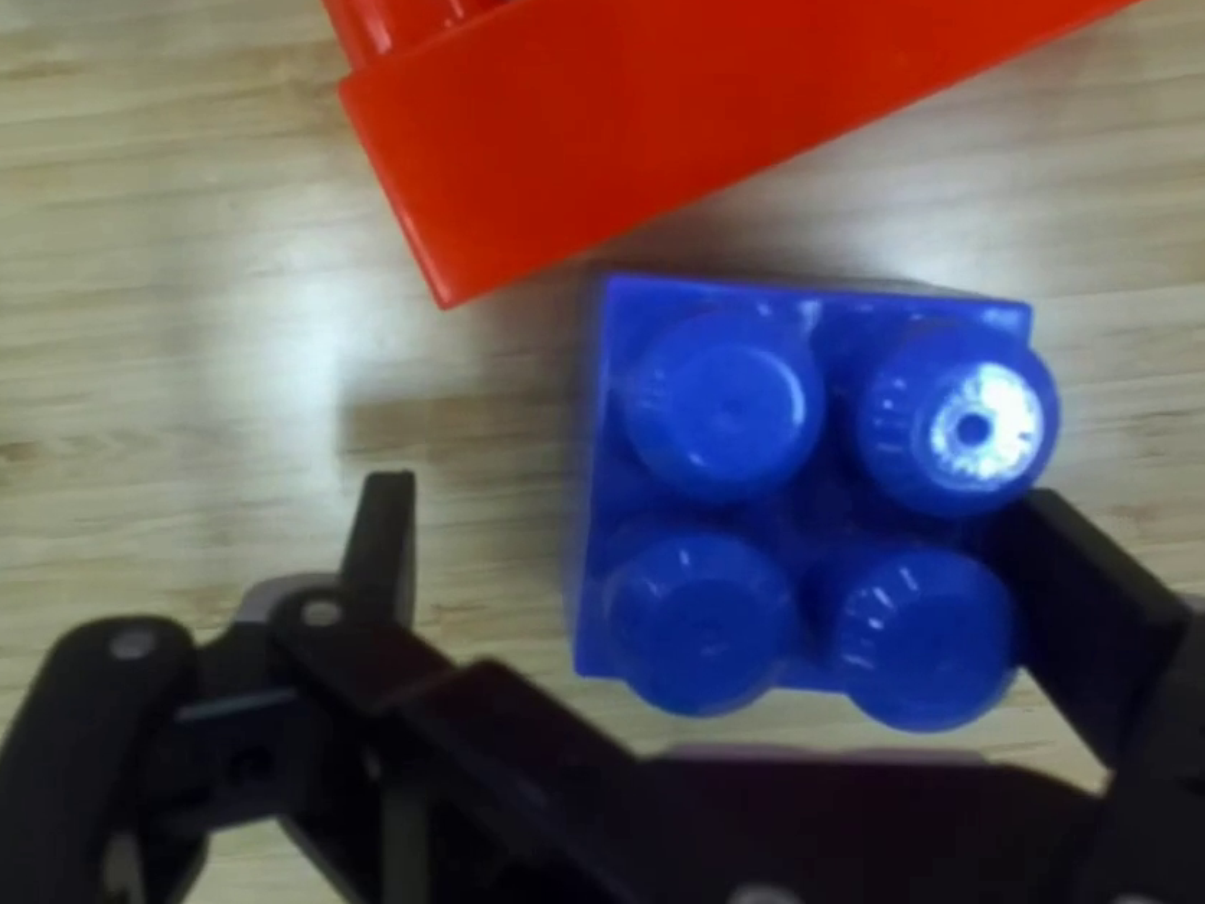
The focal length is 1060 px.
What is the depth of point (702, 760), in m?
0.095
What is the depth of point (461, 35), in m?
0.153
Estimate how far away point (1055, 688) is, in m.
0.140
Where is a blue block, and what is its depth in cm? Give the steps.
Position in the image: (822, 423)
Edge pixels: (584, 488), (984, 516)
Size in the image = √((984 - 584)² + (516 - 488)²) = 401 px
Physical size ≈ 5.5 cm
Depth = focal length · physical size / size in the image = 1060 · 5.5 / 401 = 14.5 cm
